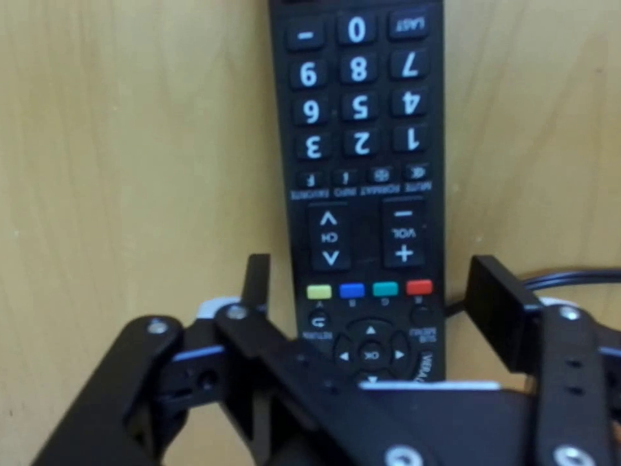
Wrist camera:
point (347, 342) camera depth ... 6 in
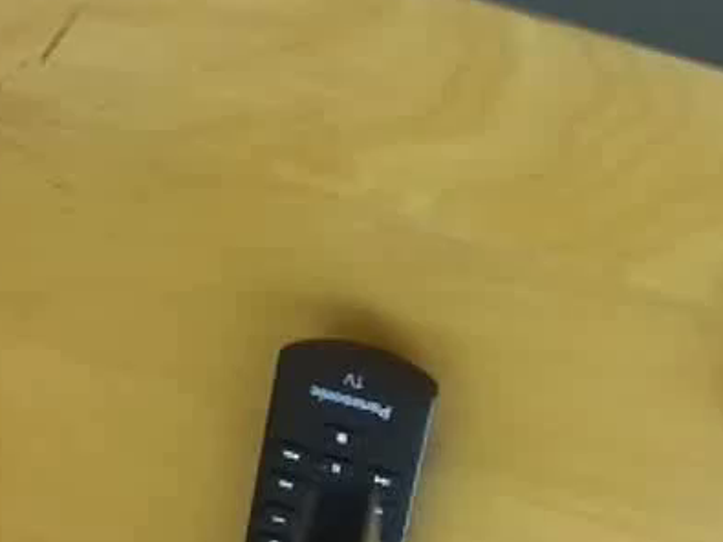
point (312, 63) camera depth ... 16 in
